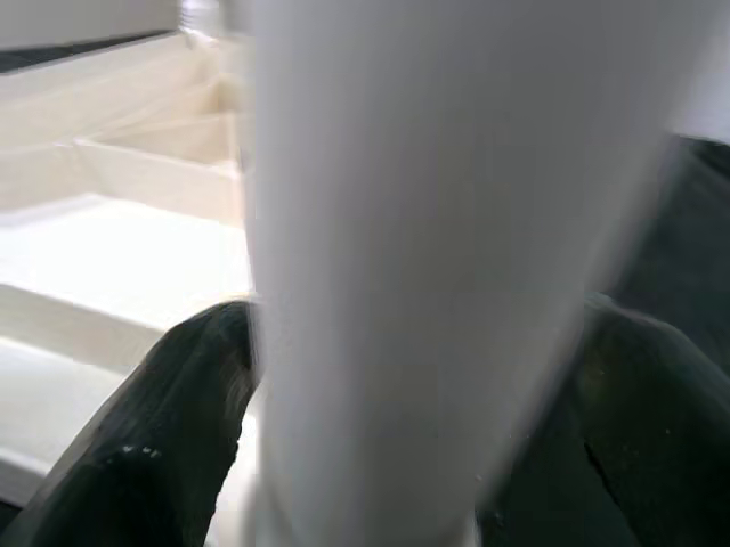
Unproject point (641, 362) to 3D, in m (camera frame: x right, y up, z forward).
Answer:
(0.043, -0.015, 0.071)

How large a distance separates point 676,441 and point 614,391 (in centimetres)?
1.1

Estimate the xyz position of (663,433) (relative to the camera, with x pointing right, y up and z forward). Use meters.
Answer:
(0.044, -0.024, 0.067)

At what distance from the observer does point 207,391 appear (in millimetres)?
67

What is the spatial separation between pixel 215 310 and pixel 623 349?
0.221ft

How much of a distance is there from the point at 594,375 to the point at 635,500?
20mm

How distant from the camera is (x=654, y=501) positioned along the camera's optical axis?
68 millimetres

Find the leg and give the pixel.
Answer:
(435, 229)

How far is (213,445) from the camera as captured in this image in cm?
6.8

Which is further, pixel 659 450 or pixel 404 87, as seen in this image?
pixel 659 450

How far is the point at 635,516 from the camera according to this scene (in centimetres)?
7.2

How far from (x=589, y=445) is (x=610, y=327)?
2.5cm

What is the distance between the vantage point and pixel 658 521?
6.7 centimetres

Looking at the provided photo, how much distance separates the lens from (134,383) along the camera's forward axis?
0.215 ft

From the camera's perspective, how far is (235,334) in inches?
2.96

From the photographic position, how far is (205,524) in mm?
68
